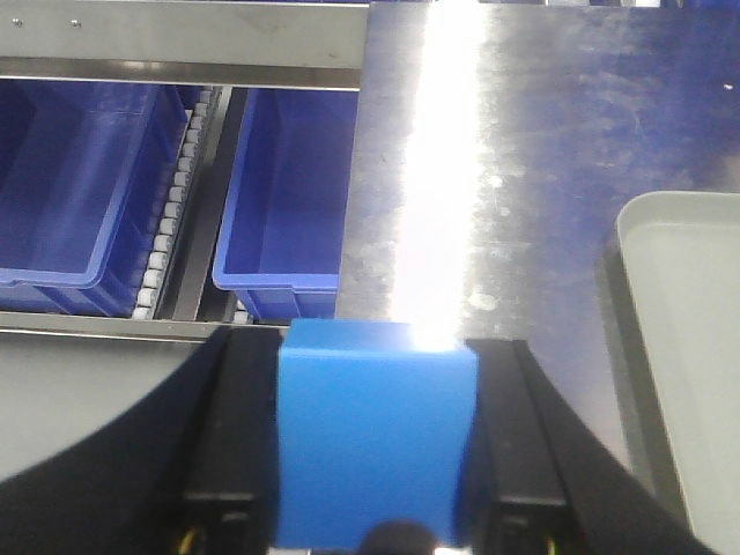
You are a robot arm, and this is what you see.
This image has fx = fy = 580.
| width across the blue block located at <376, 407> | 3.1 cm |
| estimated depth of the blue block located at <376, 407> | 9.3 cm |
